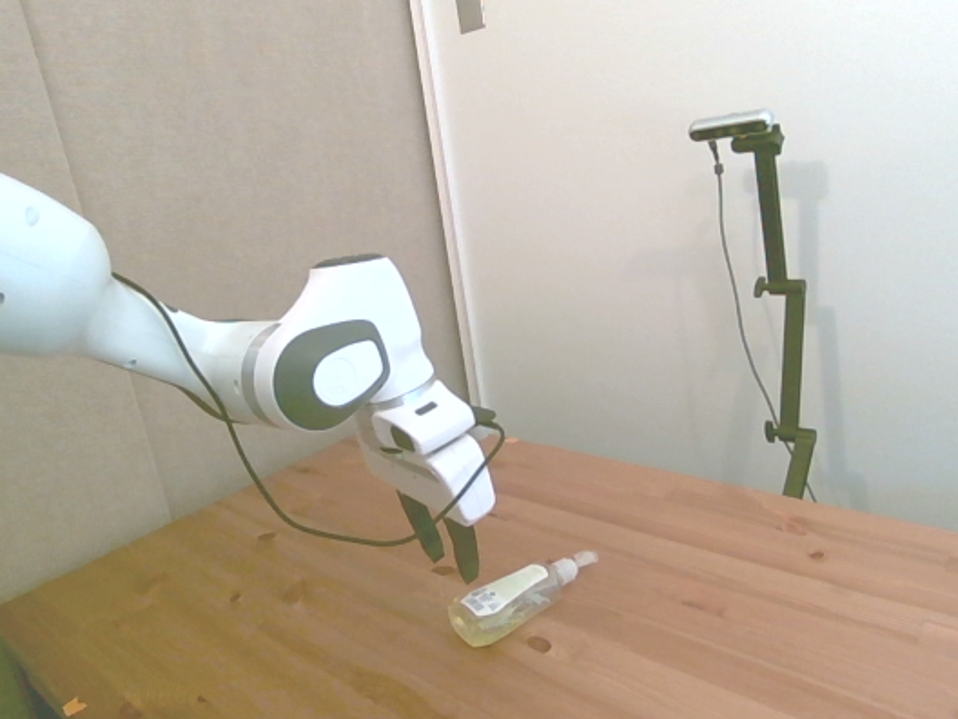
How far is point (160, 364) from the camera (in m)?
0.60
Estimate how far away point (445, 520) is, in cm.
71.0
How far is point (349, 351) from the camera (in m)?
0.59
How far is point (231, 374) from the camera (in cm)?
61.1
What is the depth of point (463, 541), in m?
0.72
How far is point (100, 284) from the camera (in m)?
0.47
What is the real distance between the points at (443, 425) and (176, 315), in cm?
24.8
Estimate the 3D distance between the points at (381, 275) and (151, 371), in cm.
20.8
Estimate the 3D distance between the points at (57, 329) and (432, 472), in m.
0.34
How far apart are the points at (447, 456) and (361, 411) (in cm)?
9.6
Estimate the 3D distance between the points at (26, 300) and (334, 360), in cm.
22.0
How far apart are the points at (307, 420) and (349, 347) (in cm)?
6.7
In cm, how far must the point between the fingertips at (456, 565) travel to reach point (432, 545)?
3.4
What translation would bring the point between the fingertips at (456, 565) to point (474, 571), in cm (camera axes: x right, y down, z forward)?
2.1, -0.4, -3.0
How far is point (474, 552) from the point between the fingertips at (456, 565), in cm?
4.9
